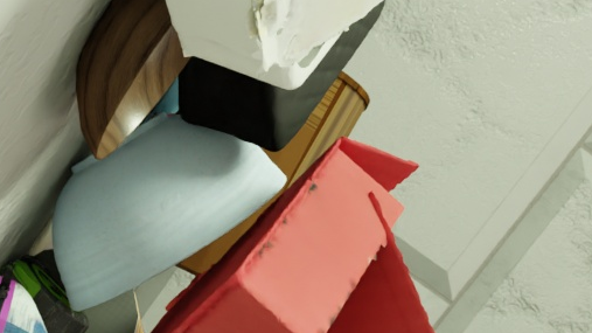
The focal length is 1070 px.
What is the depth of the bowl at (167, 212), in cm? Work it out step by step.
Endpoints: (60, 280), (266, 153)
True span ≈ 14.7 cm
Apparent span = √((266 − 60)² + (280 − 153)²) = 242 px
Depth = focal length × true span ÷ apparent span = 1070 × 14.7 ÷ 242 = 65.0 cm
